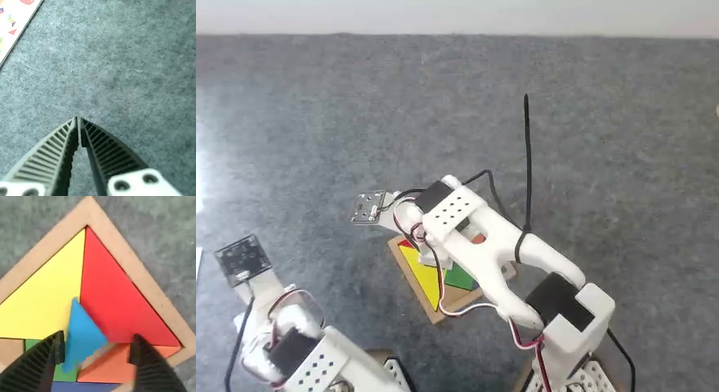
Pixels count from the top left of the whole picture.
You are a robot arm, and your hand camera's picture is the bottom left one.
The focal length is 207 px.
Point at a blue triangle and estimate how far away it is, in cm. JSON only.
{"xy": [81, 334], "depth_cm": 13.5}
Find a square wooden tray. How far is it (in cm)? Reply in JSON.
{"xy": [151, 293], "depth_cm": 13.2}
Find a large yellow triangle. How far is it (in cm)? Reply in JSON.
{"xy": [38, 301], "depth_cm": 13.4}
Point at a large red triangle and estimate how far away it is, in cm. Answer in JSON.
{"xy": [115, 297], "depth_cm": 13.2}
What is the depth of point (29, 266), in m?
0.124
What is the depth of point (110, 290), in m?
0.130
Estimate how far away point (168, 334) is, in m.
0.145
